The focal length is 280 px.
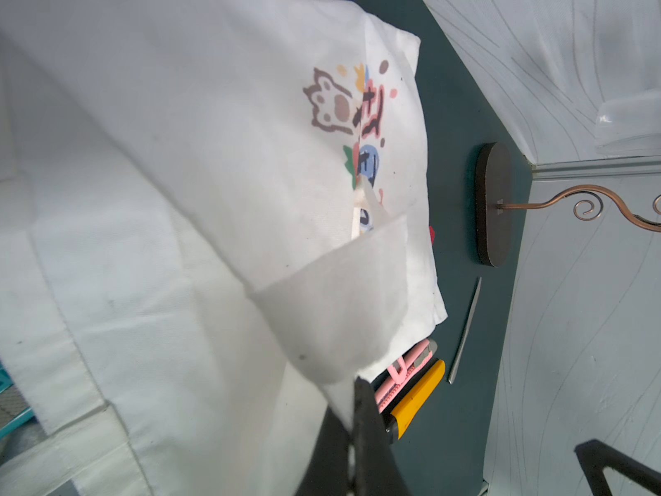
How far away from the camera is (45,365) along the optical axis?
6.27 inches

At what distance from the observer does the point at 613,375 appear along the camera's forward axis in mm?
499

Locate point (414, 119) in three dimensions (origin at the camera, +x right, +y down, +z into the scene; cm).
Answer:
(8.6, -12.2, 27.3)

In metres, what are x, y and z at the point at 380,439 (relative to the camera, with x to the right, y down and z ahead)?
(0.013, 0.044, 0.068)

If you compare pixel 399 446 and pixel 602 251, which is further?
pixel 602 251

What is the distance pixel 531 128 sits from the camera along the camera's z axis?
0.519 metres

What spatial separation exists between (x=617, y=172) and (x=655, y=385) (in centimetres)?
39.2

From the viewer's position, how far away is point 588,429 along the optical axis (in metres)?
0.512

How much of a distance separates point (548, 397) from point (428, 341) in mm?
412

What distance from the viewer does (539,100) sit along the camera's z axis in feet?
1.447

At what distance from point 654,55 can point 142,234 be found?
594mm

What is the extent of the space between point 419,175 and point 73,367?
0.312 m

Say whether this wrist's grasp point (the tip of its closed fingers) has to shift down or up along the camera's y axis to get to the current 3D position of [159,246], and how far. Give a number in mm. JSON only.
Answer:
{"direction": "up", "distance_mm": 50}

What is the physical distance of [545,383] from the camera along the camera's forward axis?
1.877 feet

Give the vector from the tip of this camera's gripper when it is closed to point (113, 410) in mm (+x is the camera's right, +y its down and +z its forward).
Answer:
(-136, 42, 82)

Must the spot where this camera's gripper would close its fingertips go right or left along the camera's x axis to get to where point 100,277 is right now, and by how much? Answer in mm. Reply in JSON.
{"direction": "left", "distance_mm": 135}

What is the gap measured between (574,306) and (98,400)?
2.518ft

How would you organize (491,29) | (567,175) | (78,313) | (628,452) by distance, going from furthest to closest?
(567,175), (628,452), (491,29), (78,313)

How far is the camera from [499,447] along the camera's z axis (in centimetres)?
61.0

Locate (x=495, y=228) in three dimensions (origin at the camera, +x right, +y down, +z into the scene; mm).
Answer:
(297, -33, 474)

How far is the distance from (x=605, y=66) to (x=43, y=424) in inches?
25.80

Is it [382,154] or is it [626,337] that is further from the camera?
[626,337]

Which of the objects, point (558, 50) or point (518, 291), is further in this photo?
point (518, 291)

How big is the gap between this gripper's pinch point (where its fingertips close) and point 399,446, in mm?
380

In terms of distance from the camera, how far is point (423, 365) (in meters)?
0.390

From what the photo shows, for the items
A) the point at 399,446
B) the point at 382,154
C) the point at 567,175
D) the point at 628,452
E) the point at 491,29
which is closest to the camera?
the point at 382,154

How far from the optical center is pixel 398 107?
0.254 meters
